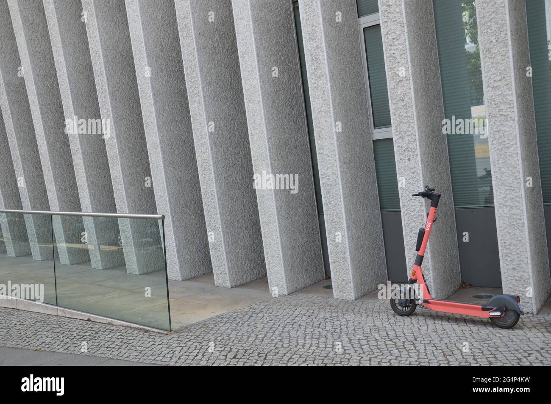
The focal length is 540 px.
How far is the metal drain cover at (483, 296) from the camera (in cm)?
655.5
